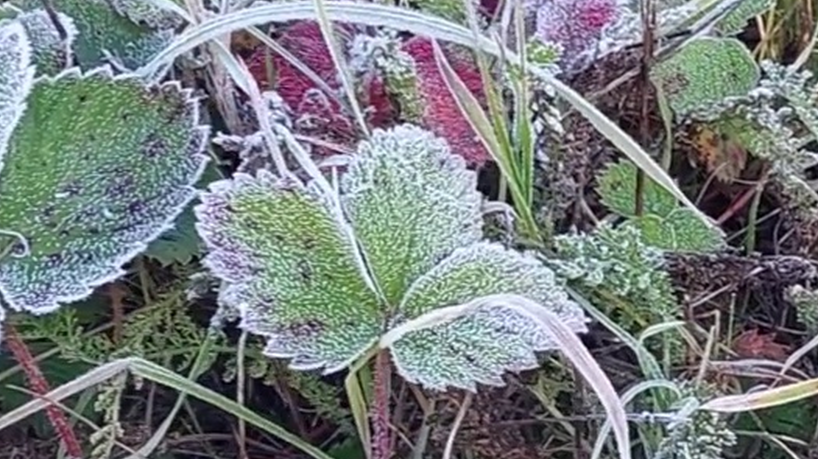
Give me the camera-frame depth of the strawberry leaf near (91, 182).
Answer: 351 millimetres
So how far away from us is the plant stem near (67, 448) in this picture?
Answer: 365 millimetres
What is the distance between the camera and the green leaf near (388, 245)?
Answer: 352 millimetres
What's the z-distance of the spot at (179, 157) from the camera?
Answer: 356 millimetres
